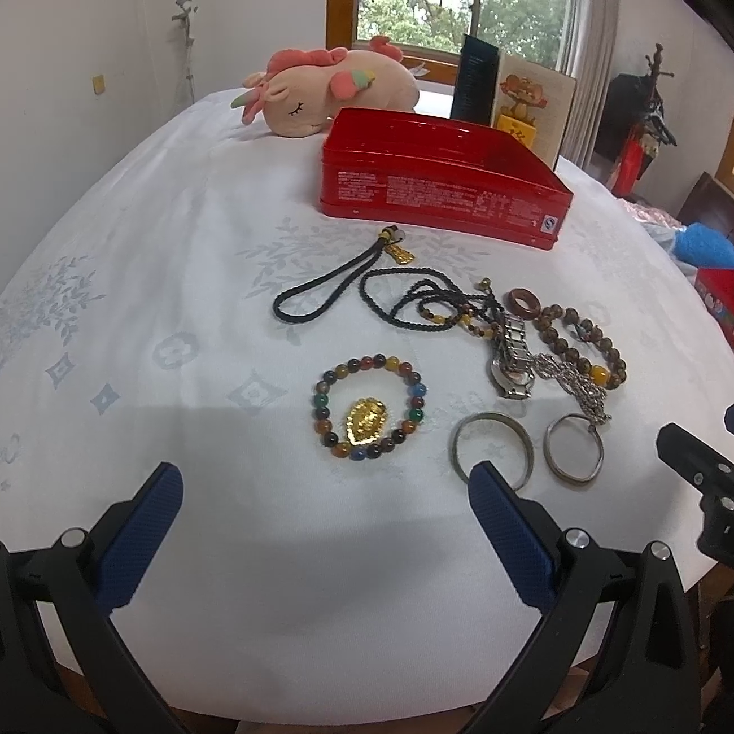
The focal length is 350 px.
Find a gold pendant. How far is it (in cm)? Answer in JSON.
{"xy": [366, 419], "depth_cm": 18.0}
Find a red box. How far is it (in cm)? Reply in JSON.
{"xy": [391, 166], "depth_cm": 25.5}
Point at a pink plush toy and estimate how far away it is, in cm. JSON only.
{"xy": [303, 87], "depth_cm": 38.4}
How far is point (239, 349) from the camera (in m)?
0.212
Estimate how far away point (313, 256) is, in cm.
26.5
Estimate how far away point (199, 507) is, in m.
0.155
